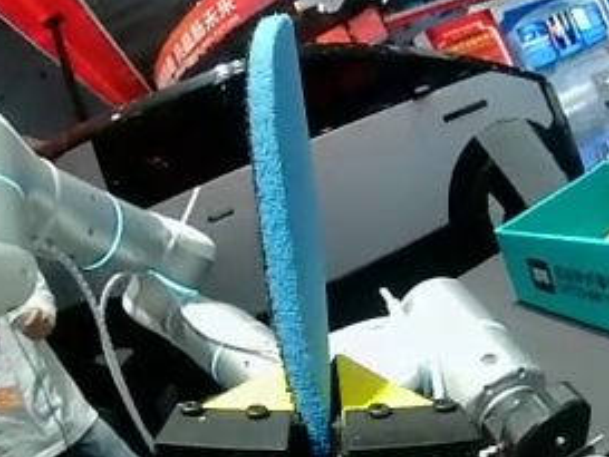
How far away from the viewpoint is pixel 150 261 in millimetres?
628

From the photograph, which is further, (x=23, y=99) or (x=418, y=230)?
(x=23, y=99)

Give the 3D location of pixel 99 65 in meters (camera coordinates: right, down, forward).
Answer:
(-3.110, -2.390, 6.346)

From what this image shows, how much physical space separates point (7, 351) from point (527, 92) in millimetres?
3162

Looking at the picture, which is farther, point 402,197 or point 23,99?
point 23,99

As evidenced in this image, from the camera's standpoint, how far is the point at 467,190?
2.807 metres

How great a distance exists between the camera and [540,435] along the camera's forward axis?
0.932 feet

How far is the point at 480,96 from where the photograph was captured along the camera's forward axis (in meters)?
2.781

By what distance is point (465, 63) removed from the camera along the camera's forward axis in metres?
2.761

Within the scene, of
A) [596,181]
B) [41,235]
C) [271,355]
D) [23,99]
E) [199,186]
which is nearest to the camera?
[41,235]

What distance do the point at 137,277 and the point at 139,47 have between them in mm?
7145

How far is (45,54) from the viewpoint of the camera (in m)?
5.903

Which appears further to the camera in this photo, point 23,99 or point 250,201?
point 23,99

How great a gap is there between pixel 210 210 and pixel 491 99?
1.883 m

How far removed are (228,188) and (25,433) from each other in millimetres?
1810

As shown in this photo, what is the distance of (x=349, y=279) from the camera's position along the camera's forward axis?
277.9cm

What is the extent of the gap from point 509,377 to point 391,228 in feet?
7.975

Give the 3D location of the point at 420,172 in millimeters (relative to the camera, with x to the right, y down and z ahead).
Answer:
(693, -330, 2761)

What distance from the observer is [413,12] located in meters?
6.997

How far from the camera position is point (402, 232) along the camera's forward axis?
109.77 inches

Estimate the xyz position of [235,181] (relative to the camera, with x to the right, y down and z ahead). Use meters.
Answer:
(-0.388, -0.261, 2.622)

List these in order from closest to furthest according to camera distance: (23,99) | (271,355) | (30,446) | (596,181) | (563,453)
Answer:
1. (563,453)
2. (271,355)
3. (596,181)
4. (30,446)
5. (23,99)

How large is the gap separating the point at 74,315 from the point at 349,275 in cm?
163.6
